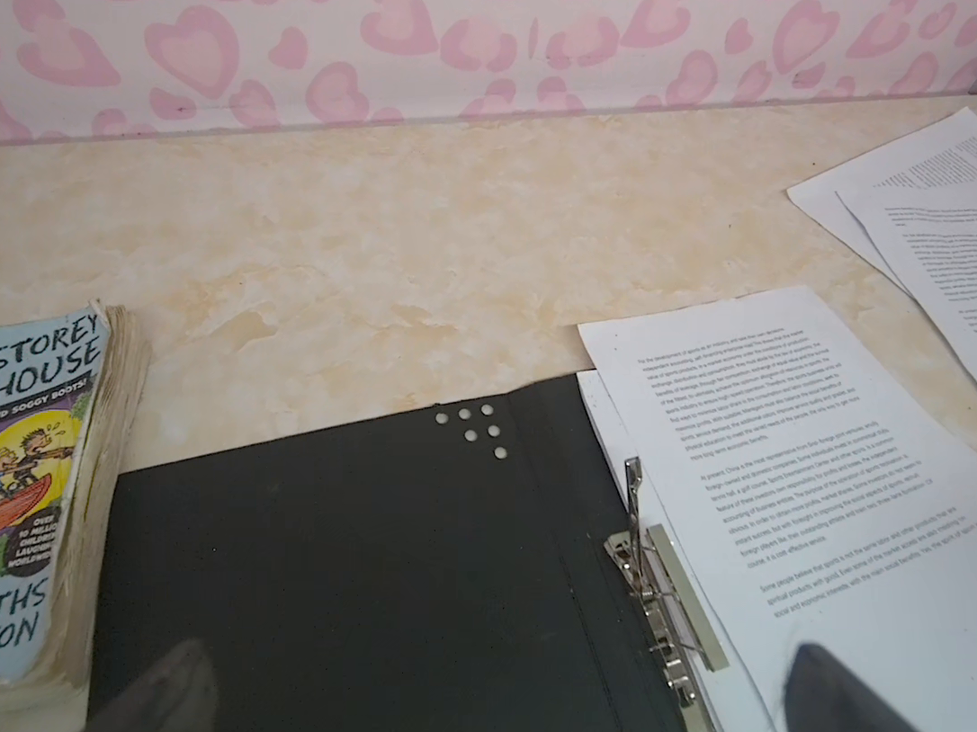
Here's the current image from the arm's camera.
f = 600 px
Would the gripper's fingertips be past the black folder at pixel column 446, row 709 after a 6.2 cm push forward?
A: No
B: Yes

A

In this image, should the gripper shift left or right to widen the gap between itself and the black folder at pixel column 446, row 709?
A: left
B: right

B

